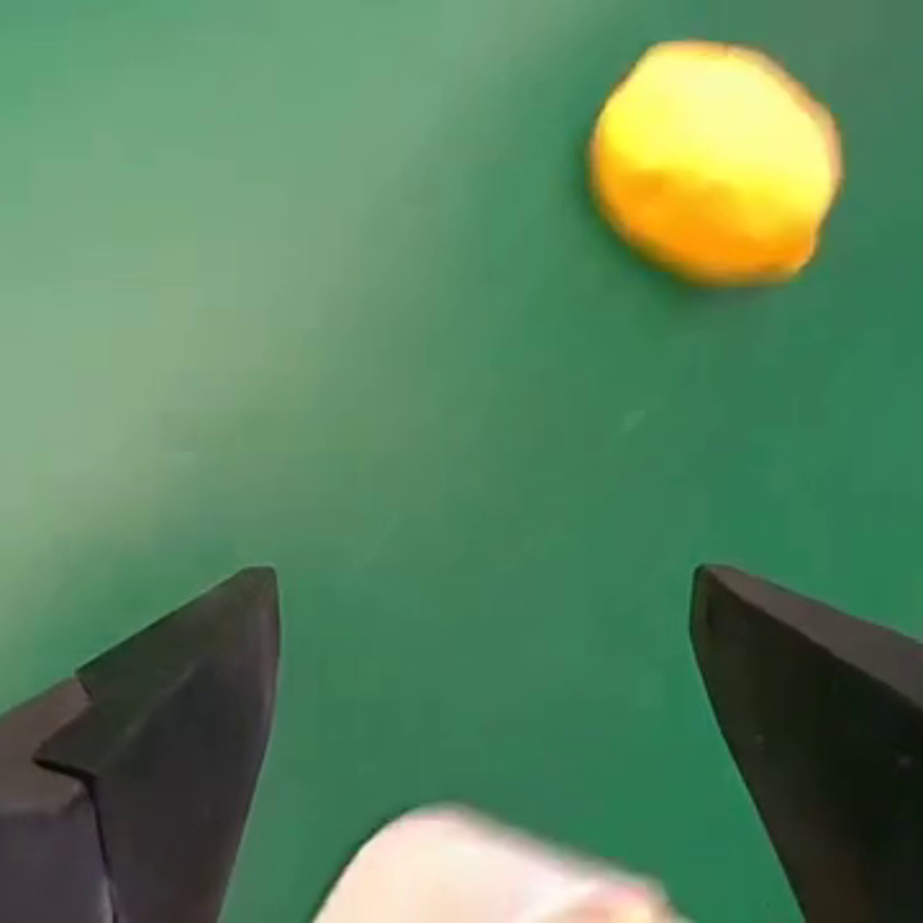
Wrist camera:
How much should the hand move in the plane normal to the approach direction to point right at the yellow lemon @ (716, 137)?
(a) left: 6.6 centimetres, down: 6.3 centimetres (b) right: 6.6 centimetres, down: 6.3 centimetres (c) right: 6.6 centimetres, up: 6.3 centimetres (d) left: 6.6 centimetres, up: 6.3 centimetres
(c) right: 6.6 centimetres, up: 6.3 centimetres
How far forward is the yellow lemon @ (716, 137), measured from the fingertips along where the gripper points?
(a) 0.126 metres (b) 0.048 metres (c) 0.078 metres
(a) 0.126 metres
